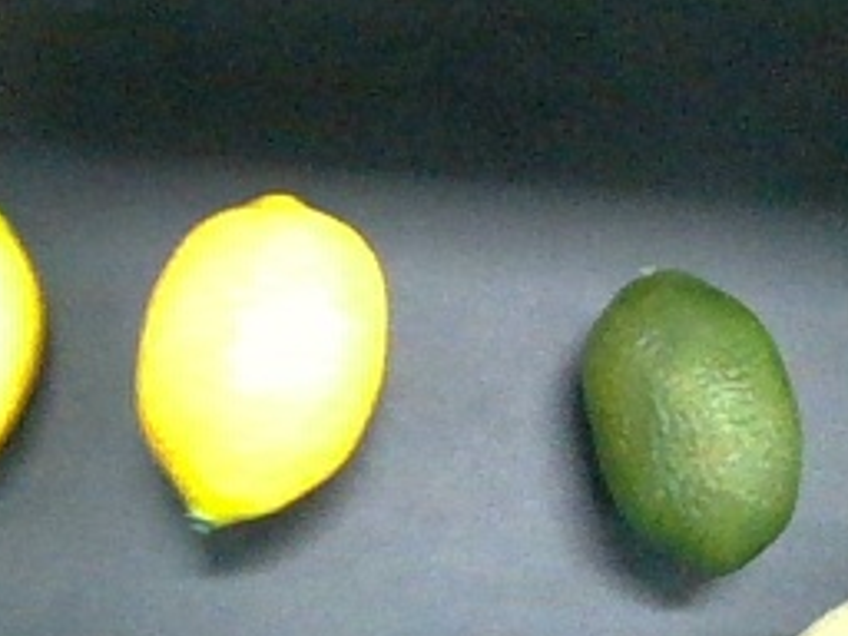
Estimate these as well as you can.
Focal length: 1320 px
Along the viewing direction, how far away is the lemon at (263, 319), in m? 0.317 m
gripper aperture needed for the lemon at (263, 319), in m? 0.062 m
